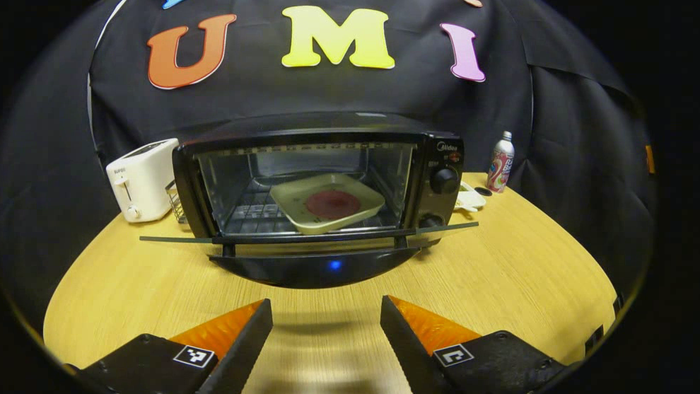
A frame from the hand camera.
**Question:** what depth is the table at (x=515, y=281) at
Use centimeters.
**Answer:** 24.3

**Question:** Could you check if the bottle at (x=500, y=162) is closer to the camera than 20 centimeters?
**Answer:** nope

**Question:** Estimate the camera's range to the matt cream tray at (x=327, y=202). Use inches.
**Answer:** 12.3

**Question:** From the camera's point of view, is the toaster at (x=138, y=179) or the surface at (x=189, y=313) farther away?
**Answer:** toaster at (x=138, y=179)

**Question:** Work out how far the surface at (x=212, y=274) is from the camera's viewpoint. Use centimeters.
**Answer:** 24.5

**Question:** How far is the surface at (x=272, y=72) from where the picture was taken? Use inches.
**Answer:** 19.7

